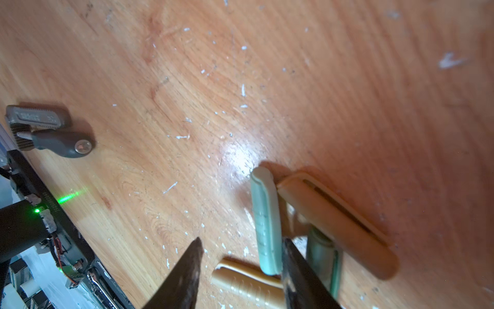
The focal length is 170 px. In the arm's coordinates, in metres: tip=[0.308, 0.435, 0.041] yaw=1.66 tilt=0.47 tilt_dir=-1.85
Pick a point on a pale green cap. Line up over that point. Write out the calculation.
Pale green cap: at (264, 222)
Going straight down, the gripper lands at: (253, 224)
Gap right in the picture ≈ 0.011 m
Gap up in the picture ≈ 0.014 m
Picture right, in the arm's axes = (cos(yaw), sin(yaw)) = (cos(1.66), sin(1.66)) = (-0.089, 0.996)
Picture up, in the arm's axes = (-sin(yaw), cos(yaw)) = (-0.996, -0.089)
Move = gap right × picture right + gap up × picture up = 0.011 × (-0.089, 0.996) + 0.014 × (-0.996, -0.089) = (-0.015, 0.010) m
Target = tip + move = (0.308, 0.435) + (-0.015, 0.010) = (0.293, 0.445) m
Length of the move = √((-0.015)² + 0.010²) = 0.018 m
Already lined up (within 0.02 m)? 0.018 < 0.02, so yes
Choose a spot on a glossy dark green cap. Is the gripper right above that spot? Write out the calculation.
Glossy dark green cap: at (323, 256)
Going straight down, the gripper lands at: (253, 224)
Gap right in the picture ≈ 0.042 m
Gap up in the picture ≈ 0.004 m
Picture right, in the arm's axes = (cos(yaw), sin(yaw)) = (cos(1.66), sin(1.66)) = (-0.089, 0.996)
Picture up, in the arm's axes = (-sin(yaw), cos(yaw)) = (-0.996, -0.089)
Move = gap right × picture right + gap up × picture up = 0.042 × (-0.089, 0.996) + 0.004 × (-0.996, -0.089) = (-0.008, 0.041) m
Target = tip + move = (0.308, 0.435) + (-0.008, 0.041) = (0.300, 0.476) m
Length of the move = √((-0.008)² + 0.041²) = 0.042 m
Lined up (within 0.02 m)? 0.042 ≥ 0.02, so no
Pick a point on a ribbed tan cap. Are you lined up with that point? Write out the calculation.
Ribbed tan cap: at (246, 286)
Going straight down, the gripper lands at: (253, 224)
Gap right in the picture ≈ -0.001 m
Gap up in the picture ≈ -0.042 m
Picture right, in the arm's axes = (cos(yaw), sin(yaw)) = (cos(1.66), sin(1.66)) = (-0.089, 0.996)
Picture up, in the arm's axes = (-sin(yaw), cos(yaw)) = (-0.996, -0.089)
Move = gap right × picture right + gap up × picture up = -0.001 × (-0.089, 0.996) + (-0.042) × (-0.996, -0.089) = (0.042, 0.003) m
Target = tip + move = (0.308, 0.435) + (0.042, 0.003) = (0.350, 0.438) m
Length of the move = √(0.042² + 0.003²) = 0.042 m
Lined up (within 0.02 m)? 0.042 ≥ 0.02, so no
